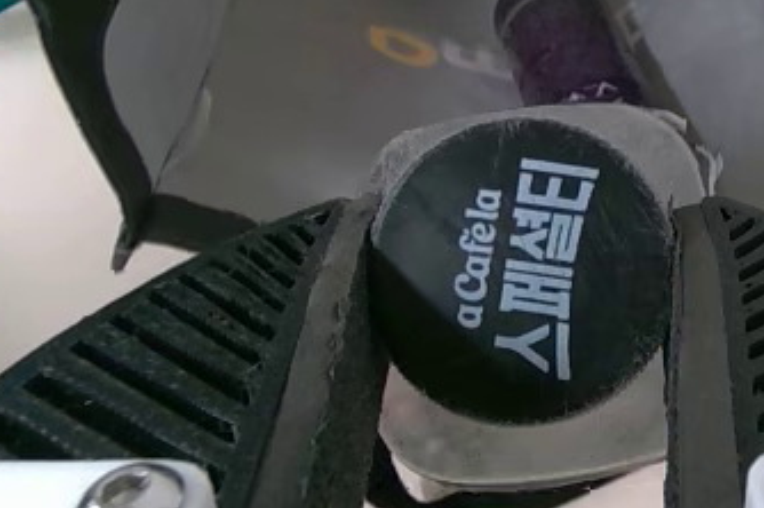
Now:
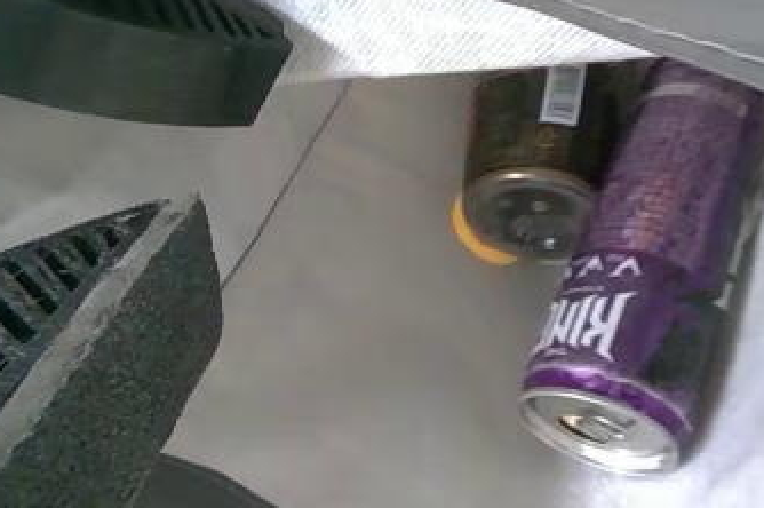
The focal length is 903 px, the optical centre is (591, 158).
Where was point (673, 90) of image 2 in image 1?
out of view
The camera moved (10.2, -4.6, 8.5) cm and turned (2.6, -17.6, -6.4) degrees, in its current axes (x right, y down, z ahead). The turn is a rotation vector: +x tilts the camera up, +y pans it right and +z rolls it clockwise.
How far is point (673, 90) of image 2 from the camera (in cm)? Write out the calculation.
In image 1: out of view, so can't triangulate
Depth ≈ 34.6 cm
